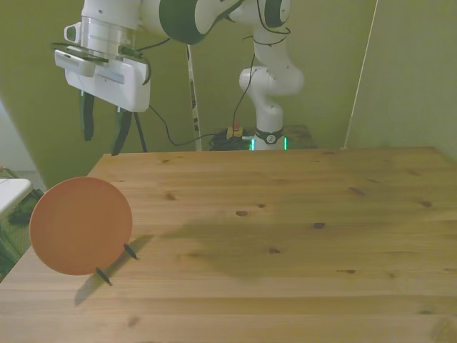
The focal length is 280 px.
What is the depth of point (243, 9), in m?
0.772
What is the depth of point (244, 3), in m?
0.757
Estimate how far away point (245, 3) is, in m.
0.752
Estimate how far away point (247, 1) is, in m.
0.744
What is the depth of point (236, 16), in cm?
80.0
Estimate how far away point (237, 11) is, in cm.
78.7
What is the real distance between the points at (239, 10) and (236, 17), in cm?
2.7
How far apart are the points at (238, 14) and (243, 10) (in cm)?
2.3
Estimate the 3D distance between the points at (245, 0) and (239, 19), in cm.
7.5
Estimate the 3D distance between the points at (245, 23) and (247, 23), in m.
0.008
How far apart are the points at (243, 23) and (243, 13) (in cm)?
3.7
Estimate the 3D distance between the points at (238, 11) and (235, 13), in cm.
1.1
